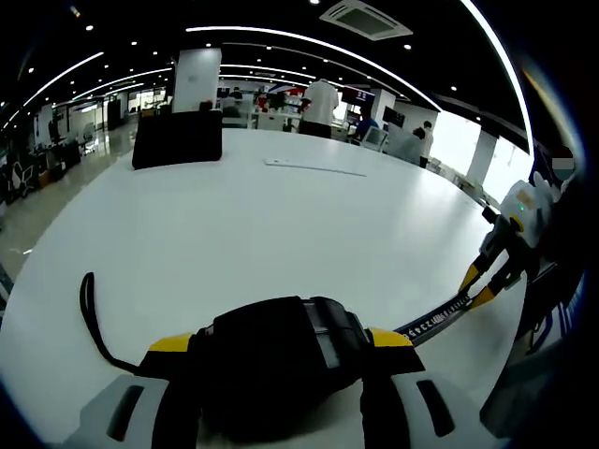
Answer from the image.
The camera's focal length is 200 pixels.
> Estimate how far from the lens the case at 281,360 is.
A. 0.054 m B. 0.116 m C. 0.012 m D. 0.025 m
A
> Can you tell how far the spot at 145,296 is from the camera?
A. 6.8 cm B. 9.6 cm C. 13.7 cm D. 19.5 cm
C
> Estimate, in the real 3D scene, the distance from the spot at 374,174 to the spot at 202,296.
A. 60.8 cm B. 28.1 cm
A
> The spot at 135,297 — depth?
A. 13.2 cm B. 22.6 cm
A
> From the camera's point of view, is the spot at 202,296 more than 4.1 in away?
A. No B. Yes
B
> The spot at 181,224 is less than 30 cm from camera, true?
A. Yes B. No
A
